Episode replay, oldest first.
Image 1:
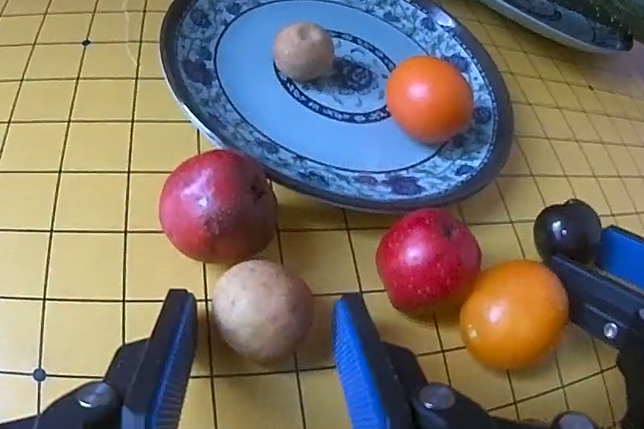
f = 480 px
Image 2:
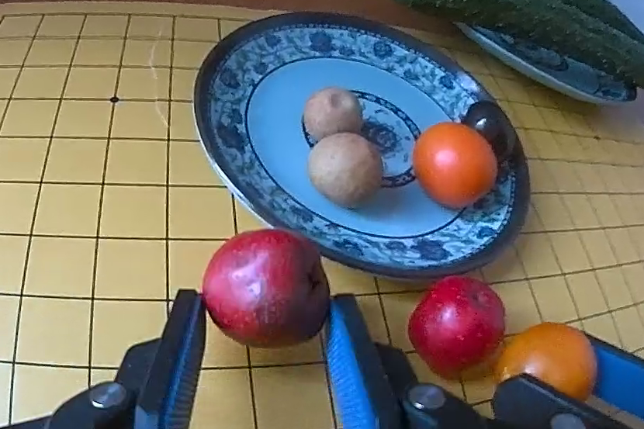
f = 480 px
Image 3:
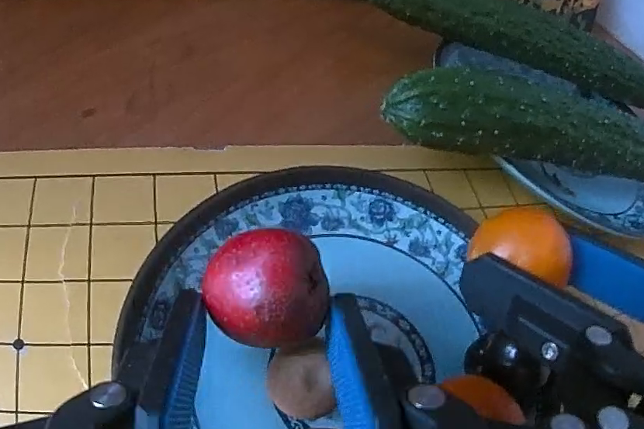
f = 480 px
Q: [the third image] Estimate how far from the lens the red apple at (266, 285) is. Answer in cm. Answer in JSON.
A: {"value_cm": 10.5}
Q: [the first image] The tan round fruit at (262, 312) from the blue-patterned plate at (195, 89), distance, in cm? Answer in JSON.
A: {"value_cm": 8.7}
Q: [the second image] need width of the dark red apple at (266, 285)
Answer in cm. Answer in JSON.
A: {"value_cm": 3.1}
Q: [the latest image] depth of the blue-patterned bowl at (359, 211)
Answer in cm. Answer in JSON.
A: {"value_cm": 17.5}
